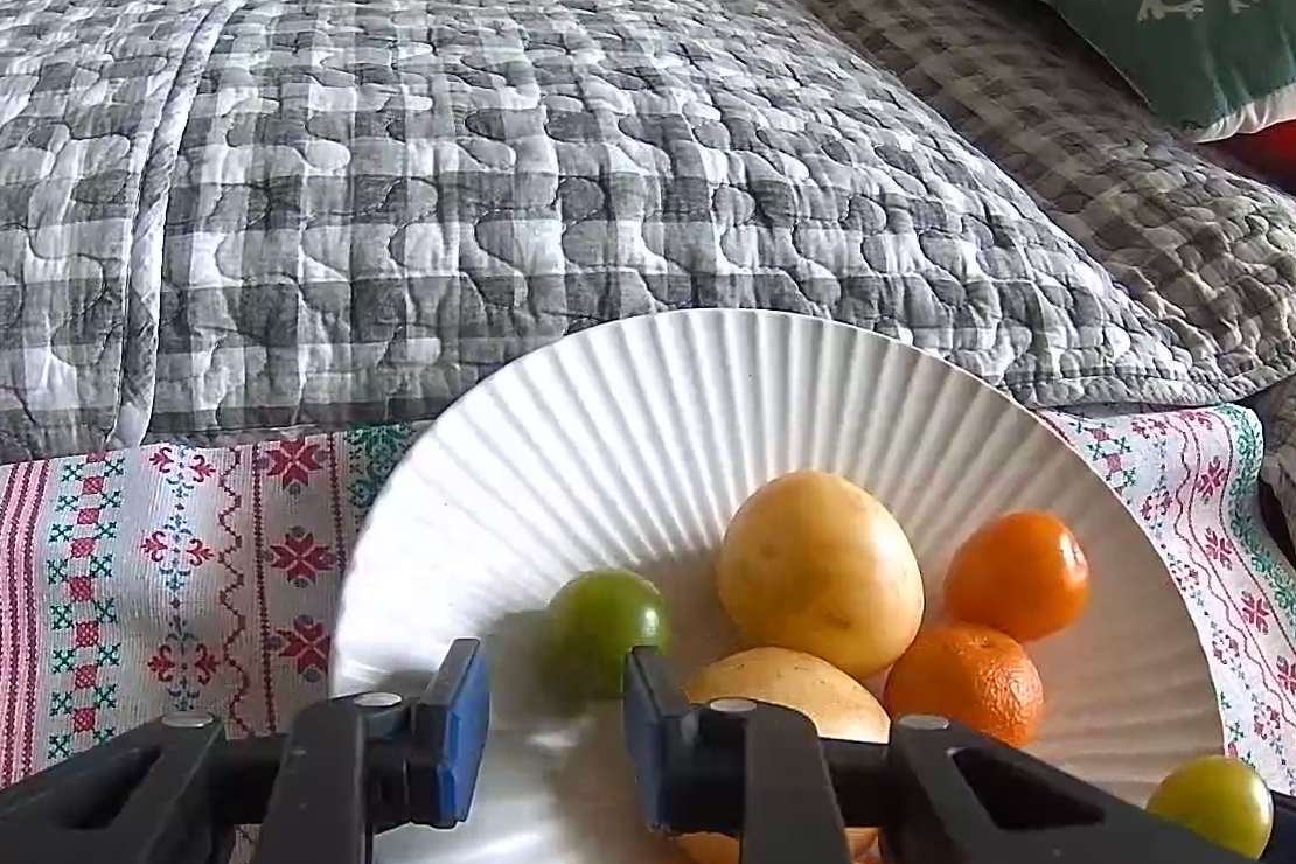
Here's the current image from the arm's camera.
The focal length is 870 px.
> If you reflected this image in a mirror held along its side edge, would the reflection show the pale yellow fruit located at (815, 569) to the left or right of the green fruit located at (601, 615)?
left
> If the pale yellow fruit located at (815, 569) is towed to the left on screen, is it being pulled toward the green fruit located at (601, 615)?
yes
